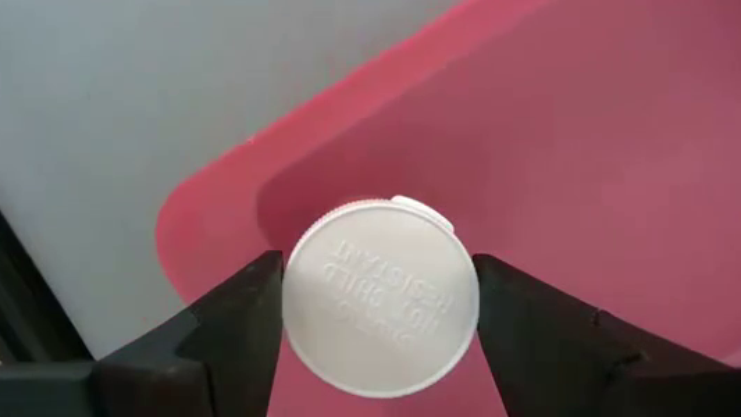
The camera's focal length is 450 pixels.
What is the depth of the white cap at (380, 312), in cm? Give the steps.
Physical size ~ 4.5 cm
Edge pixels: (380, 199), (380, 398)
Size in pixels = 398 - 199 = 199 px
Depth = focal length * physical size / size in pixels = 450 * 4.5 / 199 = 10.2 cm
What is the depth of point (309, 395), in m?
0.201
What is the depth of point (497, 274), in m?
0.092
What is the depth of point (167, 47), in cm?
18.4
